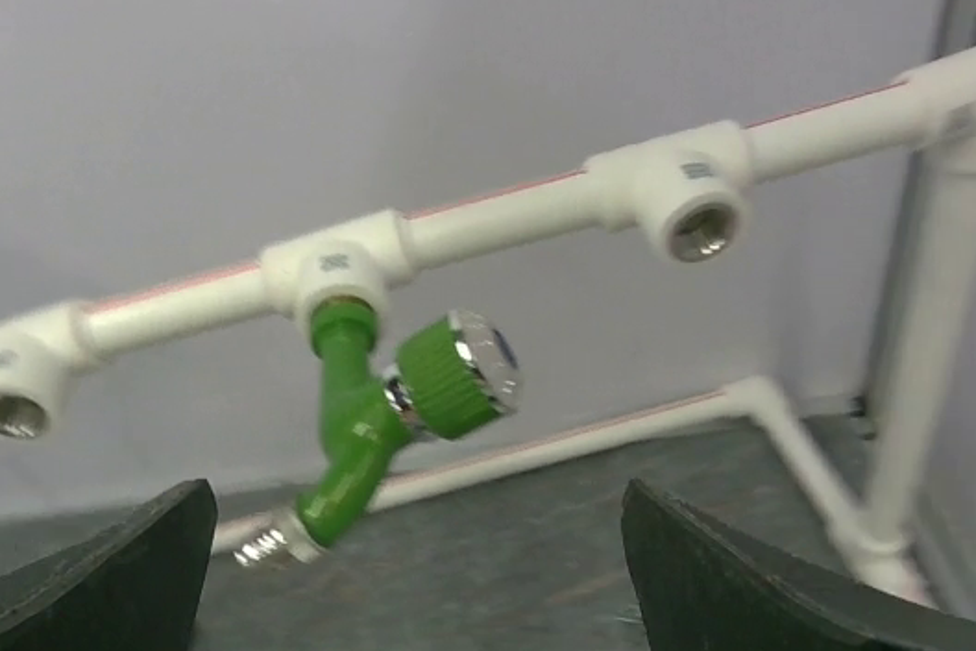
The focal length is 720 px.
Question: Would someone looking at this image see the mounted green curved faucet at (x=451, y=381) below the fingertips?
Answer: no

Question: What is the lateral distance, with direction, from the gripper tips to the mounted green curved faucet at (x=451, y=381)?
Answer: 1.0 cm to the right

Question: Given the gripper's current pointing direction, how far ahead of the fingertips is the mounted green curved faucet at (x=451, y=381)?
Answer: 6.2 cm

